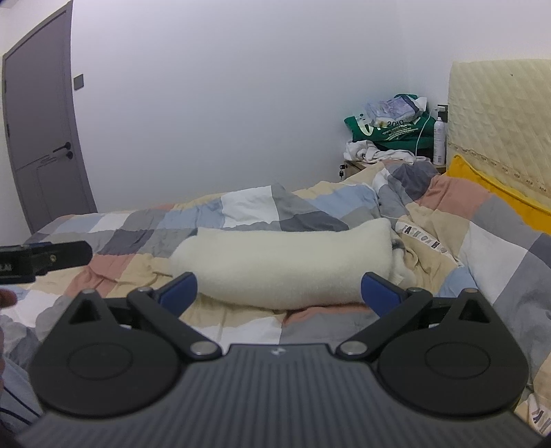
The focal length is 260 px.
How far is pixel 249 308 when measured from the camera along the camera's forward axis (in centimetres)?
42.7

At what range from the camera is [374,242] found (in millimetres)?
401

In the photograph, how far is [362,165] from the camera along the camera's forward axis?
120.9cm

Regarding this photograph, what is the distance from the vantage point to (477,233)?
39.1cm

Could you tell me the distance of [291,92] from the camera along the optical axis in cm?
127.9

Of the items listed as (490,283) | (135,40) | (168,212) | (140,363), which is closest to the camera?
(140,363)

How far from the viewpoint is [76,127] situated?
4.177 ft

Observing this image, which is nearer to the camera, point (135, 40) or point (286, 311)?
point (286, 311)

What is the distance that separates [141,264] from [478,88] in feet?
3.824

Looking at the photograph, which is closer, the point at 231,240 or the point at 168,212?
the point at 231,240

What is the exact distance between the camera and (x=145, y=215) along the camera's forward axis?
910mm

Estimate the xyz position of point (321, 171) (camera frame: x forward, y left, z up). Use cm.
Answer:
(147.1, -23.2, 28.5)

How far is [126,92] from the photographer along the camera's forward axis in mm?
1219

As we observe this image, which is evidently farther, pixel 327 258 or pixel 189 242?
pixel 189 242

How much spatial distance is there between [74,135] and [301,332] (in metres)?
1.896

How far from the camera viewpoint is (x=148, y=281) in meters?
0.490

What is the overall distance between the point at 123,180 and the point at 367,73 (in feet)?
5.330

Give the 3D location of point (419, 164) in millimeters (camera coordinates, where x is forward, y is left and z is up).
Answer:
(655, -397, 160)

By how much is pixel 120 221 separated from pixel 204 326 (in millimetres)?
729

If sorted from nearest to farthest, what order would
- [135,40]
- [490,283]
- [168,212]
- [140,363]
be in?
[140,363]
[490,283]
[168,212]
[135,40]

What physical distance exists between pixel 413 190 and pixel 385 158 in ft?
1.680

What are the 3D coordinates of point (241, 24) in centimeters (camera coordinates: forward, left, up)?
(109.7, 21.6, 105.9)

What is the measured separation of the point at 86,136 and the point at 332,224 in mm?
1676
